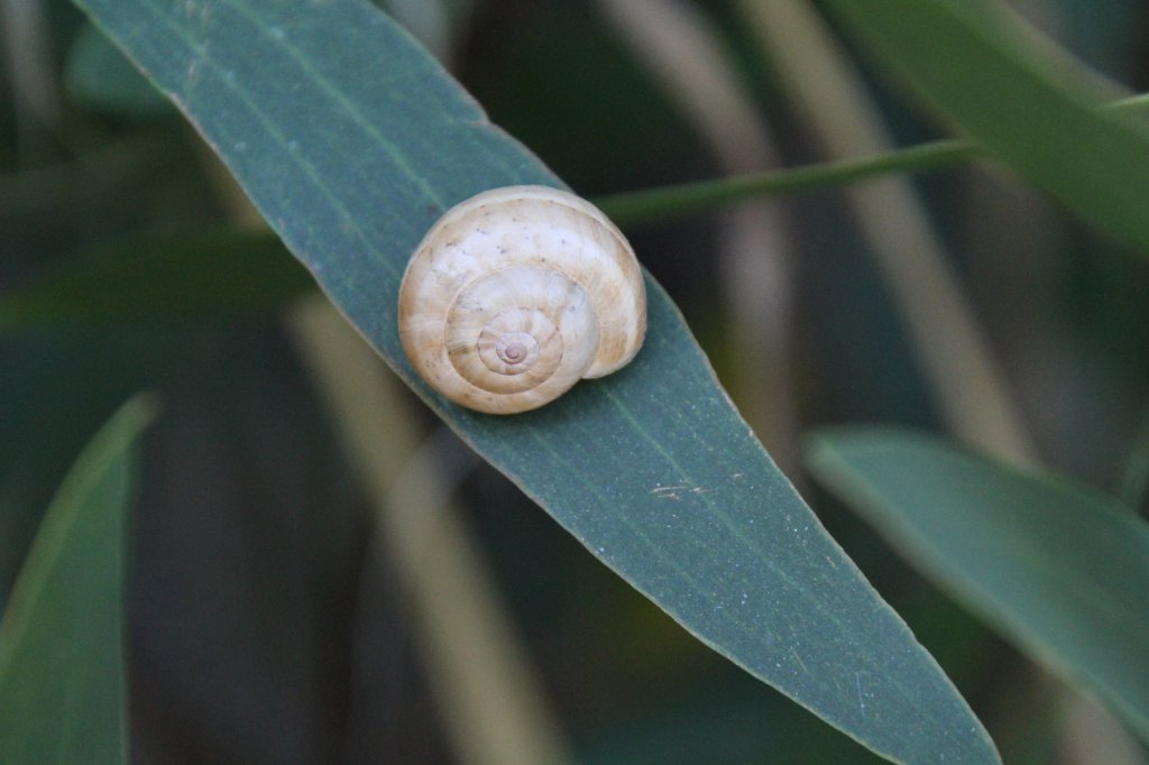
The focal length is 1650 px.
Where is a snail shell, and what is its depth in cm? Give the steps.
Position in the image: (521, 298)
Endpoints: (401, 335), (637, 265)
Size in pixels = √((637 - 401)² + (335 - 265)²) = 246 px
Actual size ≈ 1.5 cm
Distance from the camera = focal length × actual size / size in pixels = 1650 × 1.5 / 246 = 10.1 cm
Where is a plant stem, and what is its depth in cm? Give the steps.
Position in the image: (780, 181)
Endpoints: (605, 211), (980, 149)
Size in pixels = √((980 - 605)² + (211 - 149)²) = 380 px
Actual size ≈ 2.4 cm
Distance from the camera = focal length × actual size / size in pixels = 1650 × 2.4 / 380 = 10.4 cm
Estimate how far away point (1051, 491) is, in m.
0.112
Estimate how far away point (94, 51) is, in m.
0.127
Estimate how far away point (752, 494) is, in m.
0.094
